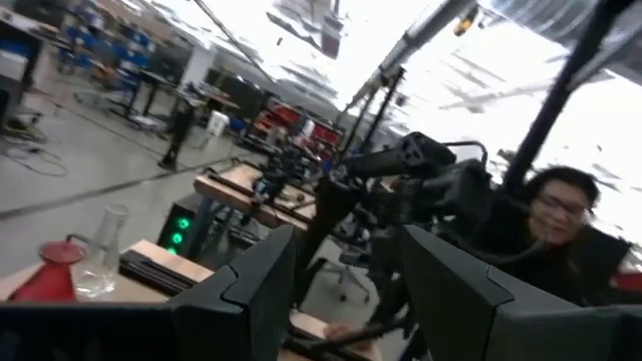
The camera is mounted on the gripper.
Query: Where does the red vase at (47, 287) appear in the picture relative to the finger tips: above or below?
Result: In the picture, the red vase at (47, 287) is below the finger tips.
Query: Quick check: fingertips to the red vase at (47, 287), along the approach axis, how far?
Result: That'd be 197 millimeters.
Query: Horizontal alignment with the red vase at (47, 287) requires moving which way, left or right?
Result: Left, judging by the image.
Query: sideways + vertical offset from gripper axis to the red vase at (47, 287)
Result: The gripper should go 315 millimeters to the left and 173 millimeters down.
